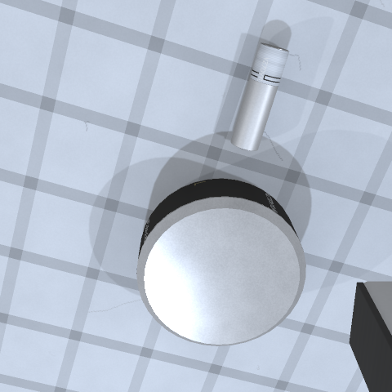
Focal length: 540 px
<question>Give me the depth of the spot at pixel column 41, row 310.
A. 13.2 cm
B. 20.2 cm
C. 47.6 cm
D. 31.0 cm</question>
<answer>D. 31.0 cm</answer>
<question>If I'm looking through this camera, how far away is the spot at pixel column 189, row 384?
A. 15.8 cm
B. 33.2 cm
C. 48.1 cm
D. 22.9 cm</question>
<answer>B. 33.2 cm</answer>
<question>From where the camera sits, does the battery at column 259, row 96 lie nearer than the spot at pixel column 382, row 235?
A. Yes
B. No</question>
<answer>A. Yes</answer>
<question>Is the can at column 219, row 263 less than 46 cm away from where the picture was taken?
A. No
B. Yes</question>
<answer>B. Yes</answer>
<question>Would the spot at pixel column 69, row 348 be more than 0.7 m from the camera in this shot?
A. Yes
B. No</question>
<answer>B. No</answer>
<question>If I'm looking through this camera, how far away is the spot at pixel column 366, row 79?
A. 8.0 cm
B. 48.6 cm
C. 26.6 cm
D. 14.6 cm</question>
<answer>C. 26.6 cm</answer>
